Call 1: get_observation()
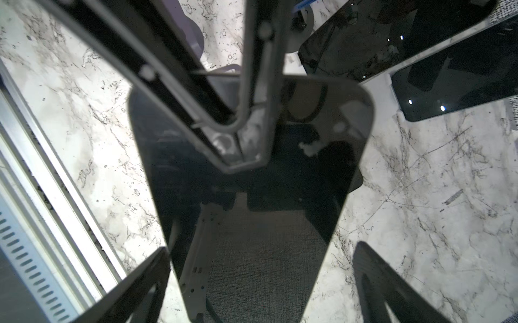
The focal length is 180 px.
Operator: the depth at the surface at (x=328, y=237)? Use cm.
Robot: 8.0 centimeters
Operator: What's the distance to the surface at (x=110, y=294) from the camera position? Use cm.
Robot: 6.7 centimeters
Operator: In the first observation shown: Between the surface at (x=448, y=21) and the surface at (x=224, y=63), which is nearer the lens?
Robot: the surface at (x=448, y=21)
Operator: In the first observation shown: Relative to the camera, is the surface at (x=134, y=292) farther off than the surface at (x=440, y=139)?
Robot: nope
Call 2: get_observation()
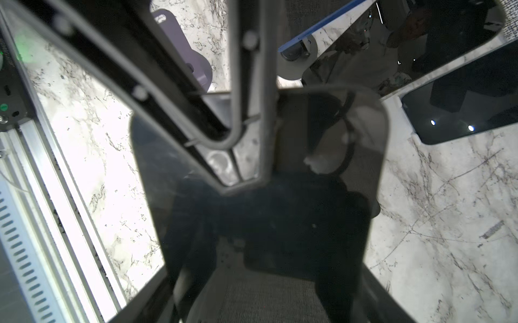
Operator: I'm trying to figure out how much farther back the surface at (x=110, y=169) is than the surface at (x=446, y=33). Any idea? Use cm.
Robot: 14.6 centimeters
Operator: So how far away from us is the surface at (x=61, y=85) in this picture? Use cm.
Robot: 27.8 centimeters
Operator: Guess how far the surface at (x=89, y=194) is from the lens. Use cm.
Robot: 27.5 centimeters
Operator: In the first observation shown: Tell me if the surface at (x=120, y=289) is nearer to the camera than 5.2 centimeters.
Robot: nope
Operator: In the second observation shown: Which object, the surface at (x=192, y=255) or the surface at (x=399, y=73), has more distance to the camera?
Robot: the surface at (x=399, y=73)
